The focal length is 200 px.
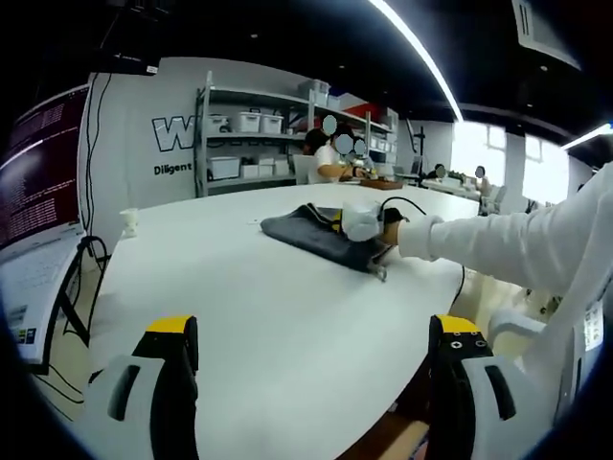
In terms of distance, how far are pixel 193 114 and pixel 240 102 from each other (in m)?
0.689

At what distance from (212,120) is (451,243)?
247.3 cm

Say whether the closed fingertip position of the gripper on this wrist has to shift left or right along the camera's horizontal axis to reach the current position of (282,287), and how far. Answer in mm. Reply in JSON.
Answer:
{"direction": "left", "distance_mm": 45}

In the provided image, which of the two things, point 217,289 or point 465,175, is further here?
point 465,175

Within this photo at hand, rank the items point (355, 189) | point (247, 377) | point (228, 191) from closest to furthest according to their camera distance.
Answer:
point (247, 377) < point (355, 189) < point (228, 191)

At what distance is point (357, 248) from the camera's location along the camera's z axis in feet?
1.393

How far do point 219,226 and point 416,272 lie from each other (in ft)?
1.840

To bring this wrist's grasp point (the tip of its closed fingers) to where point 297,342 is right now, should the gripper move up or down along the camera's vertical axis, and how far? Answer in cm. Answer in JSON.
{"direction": "down", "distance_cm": 8.6}

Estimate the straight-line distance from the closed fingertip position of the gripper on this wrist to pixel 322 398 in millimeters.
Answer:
116

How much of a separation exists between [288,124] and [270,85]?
77.0 cm

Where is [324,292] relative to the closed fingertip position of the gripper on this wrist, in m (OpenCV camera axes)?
(0.025, 0.052, 0.193)

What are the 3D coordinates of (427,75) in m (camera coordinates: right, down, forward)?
(2.260, -2.977, 2.549)

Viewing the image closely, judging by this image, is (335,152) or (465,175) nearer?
(335,152)

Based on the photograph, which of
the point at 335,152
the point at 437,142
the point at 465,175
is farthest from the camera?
the point at 437,142

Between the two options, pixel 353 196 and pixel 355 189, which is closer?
pixel 353 196

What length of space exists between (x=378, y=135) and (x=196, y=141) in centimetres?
400.5

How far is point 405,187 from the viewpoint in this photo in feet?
5.873

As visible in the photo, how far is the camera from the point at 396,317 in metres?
0.255

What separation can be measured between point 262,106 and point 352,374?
3.370m

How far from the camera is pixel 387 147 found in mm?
4410

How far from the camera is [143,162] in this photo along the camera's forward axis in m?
1.782

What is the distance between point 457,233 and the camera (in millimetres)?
303

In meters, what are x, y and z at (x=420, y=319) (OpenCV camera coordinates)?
(0.160, 0.132, 0.245)

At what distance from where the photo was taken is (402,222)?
397mm

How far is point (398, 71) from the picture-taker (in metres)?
2.688

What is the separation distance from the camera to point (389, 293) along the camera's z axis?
1.018 ft

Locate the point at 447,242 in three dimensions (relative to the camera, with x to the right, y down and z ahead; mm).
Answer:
(258, 25, 317)
